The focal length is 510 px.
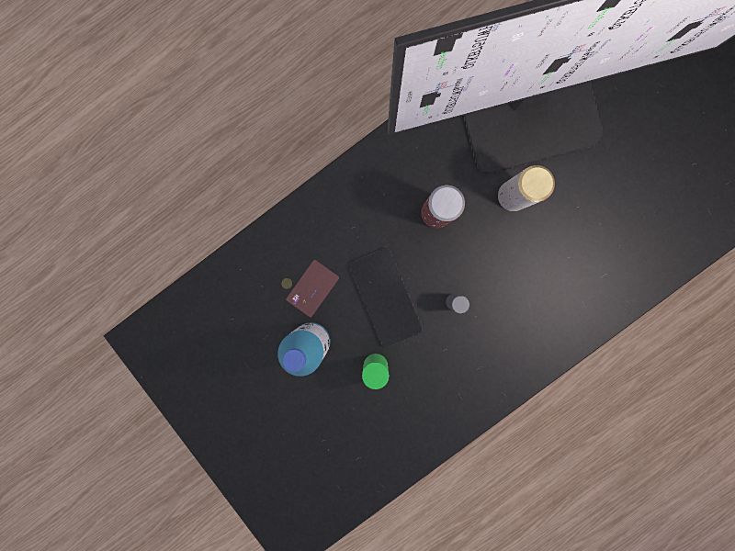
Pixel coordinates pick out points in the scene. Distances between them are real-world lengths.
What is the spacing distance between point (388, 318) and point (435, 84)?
412 millimetres

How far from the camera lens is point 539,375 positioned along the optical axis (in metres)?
0.881

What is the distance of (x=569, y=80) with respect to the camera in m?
0.723

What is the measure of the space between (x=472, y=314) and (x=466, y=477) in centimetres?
108.9

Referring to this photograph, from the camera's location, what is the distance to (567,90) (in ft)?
2.836

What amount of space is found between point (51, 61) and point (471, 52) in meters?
1.796

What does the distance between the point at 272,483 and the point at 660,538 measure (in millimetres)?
1542

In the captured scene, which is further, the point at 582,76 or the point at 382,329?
the point at 382,329

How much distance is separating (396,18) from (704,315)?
144.8cm

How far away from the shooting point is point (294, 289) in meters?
0.886

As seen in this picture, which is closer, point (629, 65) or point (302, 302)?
point (629, 65)

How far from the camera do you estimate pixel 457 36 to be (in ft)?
1.549

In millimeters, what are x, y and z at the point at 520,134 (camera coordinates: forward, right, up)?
(867, 258, 238)

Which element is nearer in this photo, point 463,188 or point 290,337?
point 290,337

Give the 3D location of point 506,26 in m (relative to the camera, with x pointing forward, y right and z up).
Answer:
(0.478, 0.129, 0.232)

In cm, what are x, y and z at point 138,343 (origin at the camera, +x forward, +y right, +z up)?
(89.3, -39.8, -11.9)

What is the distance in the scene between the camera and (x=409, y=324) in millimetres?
876

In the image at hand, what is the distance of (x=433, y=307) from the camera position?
34.77 inches

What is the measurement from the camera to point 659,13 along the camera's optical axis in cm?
54.9

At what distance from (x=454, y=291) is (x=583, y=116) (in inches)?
14.40

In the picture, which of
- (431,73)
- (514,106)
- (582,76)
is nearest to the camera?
(431,73)

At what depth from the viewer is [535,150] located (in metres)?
0.867

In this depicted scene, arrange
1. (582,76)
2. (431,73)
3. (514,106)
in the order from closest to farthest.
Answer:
(431,73) < (582,76) < (514,106)
